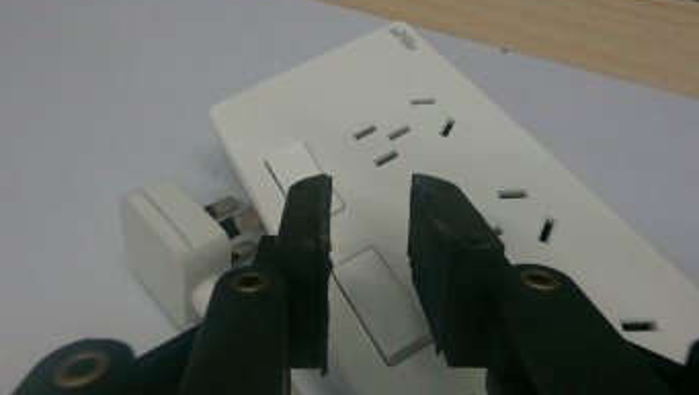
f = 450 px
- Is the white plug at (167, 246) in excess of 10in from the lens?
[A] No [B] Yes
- [A] No
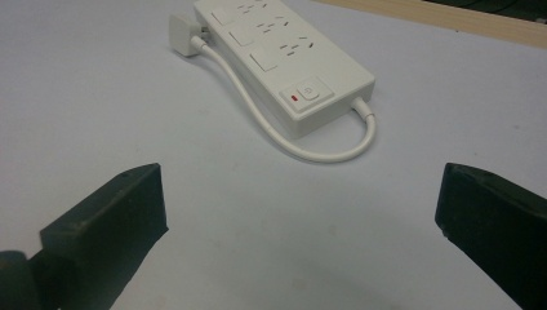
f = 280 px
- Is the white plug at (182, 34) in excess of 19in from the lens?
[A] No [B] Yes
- [A] No
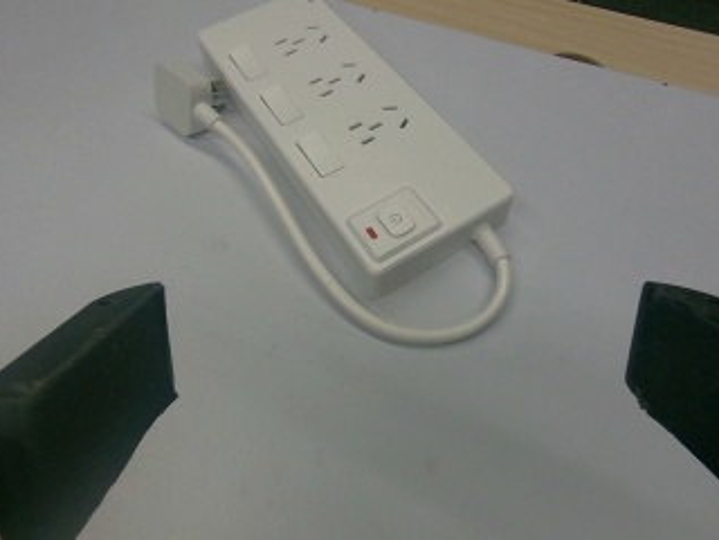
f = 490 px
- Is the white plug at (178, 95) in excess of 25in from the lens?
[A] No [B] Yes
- [A] No
